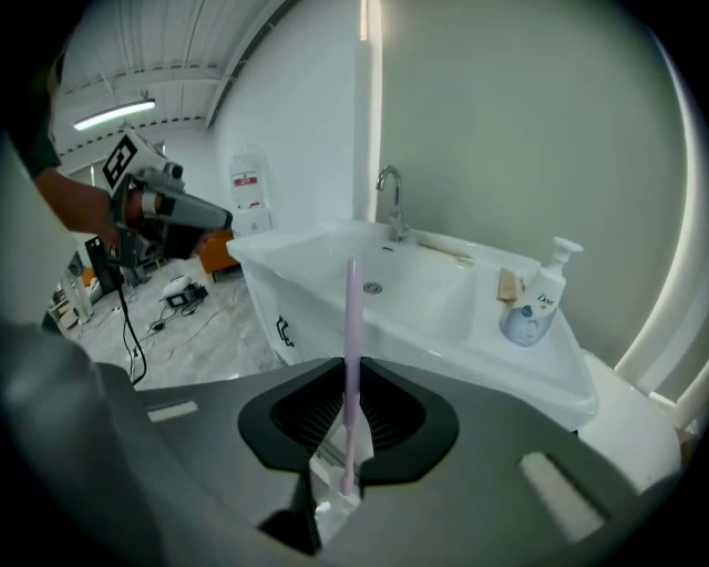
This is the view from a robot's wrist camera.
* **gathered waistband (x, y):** Gathered waistband not found.
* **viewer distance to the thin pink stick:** 11 cm.
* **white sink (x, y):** <432, 299>
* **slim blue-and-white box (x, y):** Slim blue-and-white box not found.
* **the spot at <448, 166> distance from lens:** 55 cm.
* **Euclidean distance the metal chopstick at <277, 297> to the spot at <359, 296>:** No metal chopstick in this image.
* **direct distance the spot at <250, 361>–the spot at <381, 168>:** 136 cm.
